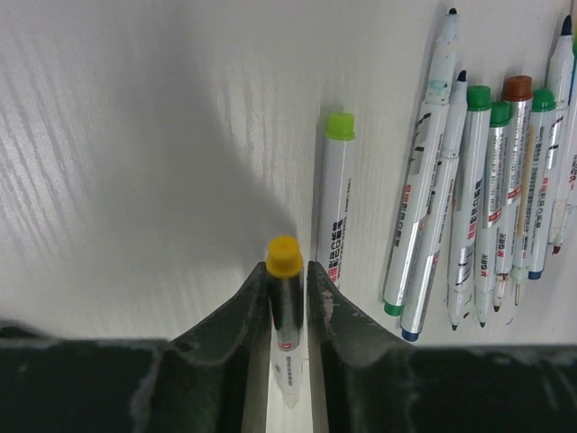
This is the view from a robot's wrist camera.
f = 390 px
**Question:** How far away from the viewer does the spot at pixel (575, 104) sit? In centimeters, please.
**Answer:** approximately 16.3 centimeters

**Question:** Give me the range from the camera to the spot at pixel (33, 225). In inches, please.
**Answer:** approximately 4.7 inches

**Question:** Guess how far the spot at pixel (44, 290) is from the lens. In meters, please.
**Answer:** approximately 0.129 meters

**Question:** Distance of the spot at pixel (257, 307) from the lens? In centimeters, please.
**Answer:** approximately 9.7 centimeters

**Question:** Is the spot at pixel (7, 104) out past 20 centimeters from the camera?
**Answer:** no

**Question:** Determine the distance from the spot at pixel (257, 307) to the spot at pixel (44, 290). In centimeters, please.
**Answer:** approximately 8.0 centimeters

